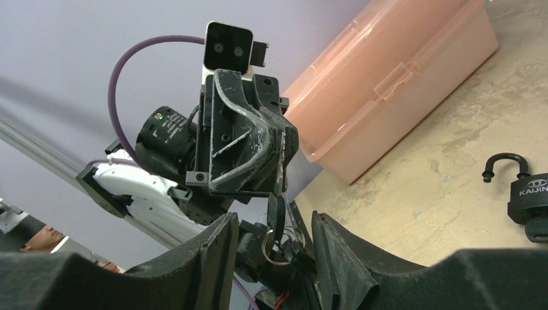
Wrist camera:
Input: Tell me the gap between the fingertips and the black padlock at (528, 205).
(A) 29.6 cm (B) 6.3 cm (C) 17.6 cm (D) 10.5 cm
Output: A
